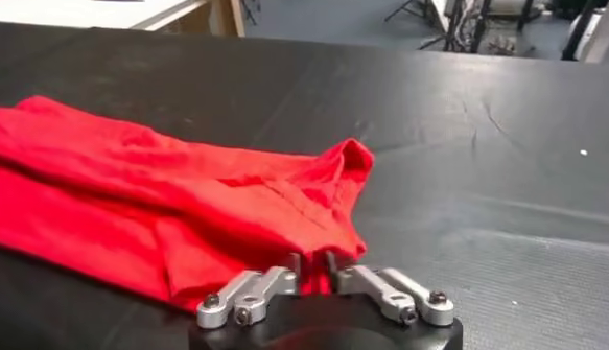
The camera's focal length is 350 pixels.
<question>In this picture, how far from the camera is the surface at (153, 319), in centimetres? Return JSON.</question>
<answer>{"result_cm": 25.1}</answer>
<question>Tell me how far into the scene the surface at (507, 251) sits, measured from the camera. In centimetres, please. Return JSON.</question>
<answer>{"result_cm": 28.3}</answer>
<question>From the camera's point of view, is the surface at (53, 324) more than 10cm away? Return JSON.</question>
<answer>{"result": true}</answer>
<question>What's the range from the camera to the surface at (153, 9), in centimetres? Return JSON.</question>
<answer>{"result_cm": 94.9}</answer>
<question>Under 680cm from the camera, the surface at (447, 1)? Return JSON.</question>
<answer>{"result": true}</answer>
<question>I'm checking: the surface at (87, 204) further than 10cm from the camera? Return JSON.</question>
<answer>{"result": true}</answer>
